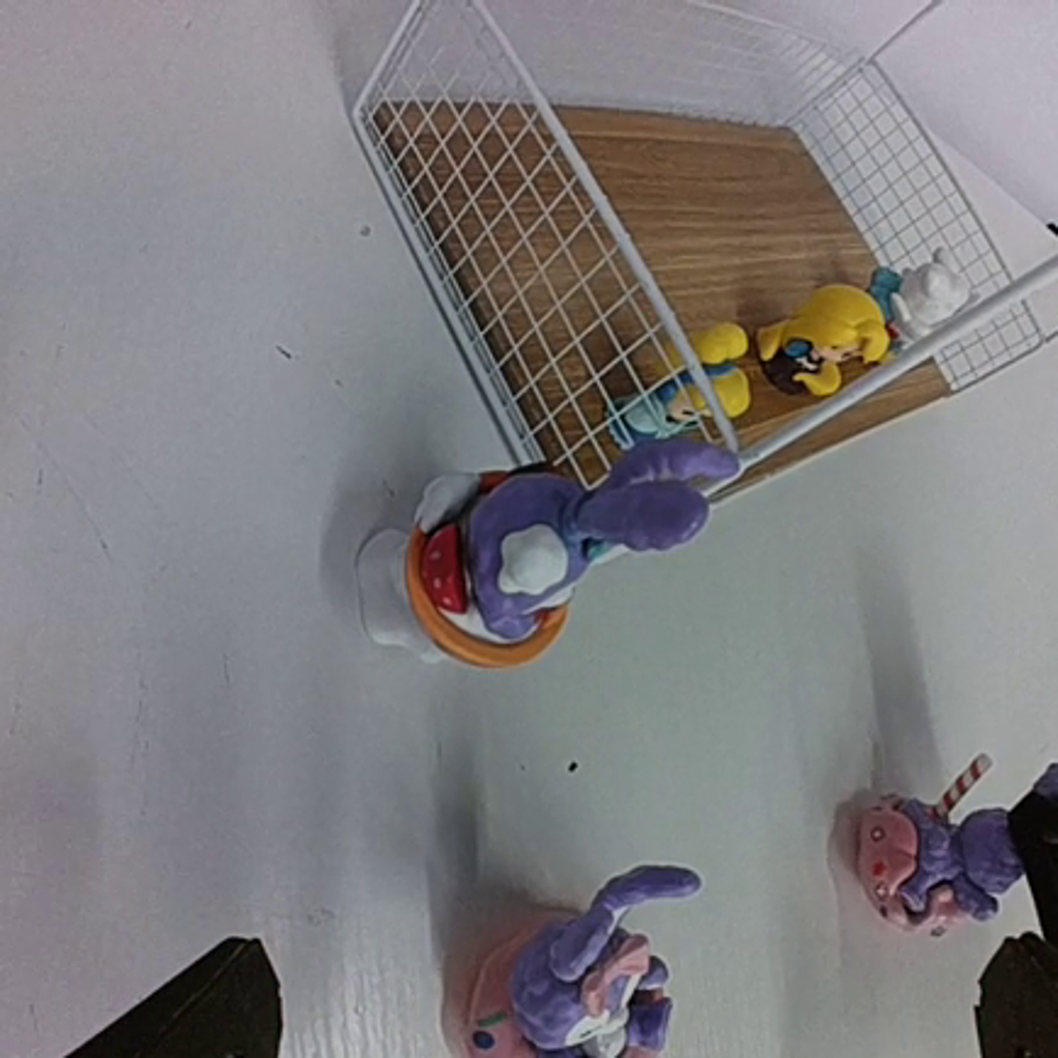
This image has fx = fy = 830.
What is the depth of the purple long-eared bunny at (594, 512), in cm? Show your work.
True span ≈ 6.0 cm
Opposite edges: (471, 585), (706, 446)
Span in the image = √((706 - 471)² + (585 - 446)²) = 273 px
Depth = focal length × true span / span in the image = 830 × 6.0 / 273 = 18.2 cm
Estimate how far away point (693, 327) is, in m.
0.330
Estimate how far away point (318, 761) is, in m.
0.205
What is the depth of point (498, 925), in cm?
21.9
